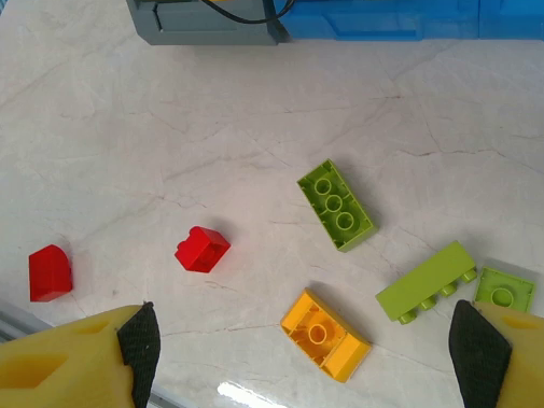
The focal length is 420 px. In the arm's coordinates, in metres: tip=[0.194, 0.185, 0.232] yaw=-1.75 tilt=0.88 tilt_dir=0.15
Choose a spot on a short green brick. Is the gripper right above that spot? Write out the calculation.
Short green brick: pixel (501, 289)
Spot straight below the gripper: (423, 323)
Gap right in the image ≈ 0.051 m
Gap up in the image ≈ 0.019 m
Image right, in the arm's axes = (cos(yaw), sin(yaw)) = (cos(-1.75), sin(-1.75)) = (-0.178, -0.984)
Image up, in the arm's axes = (-sin(yaw), cos(yaw)) = (0.984, -0.178)
Move = gap right × image right + gap up × image up = 0.051 × (-0.178, -0.984) + 0.019 × (0.984, -0.178) = (0.010, -0.054) m
New position = tip + move = (0.194, 0.185) + (0.010, -0.054) = (0.204, 0.131) m
Length of the move = √(0.010² + (-0.054)²) = 0.055 m
Lined up (within 0.02 m)? 0.055 ≥ 0.02, so no
